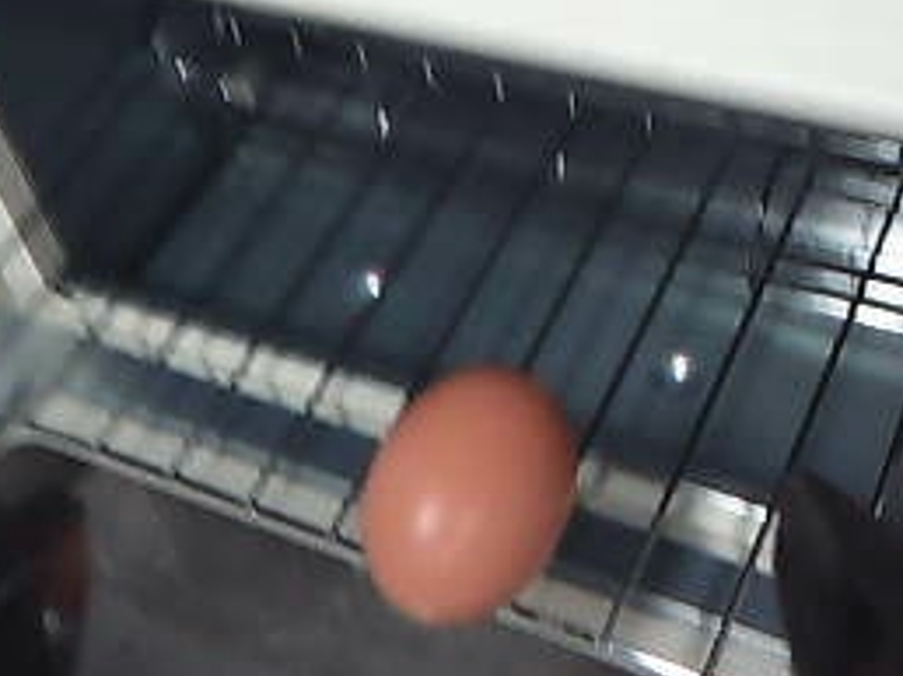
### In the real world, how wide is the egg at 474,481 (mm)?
45 mm.

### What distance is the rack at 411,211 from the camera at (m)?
0.512 m.

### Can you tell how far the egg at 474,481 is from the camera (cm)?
35.7 cm.

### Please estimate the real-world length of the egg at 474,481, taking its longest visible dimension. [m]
0.063 m.

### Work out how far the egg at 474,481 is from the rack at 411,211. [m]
0.165 m.

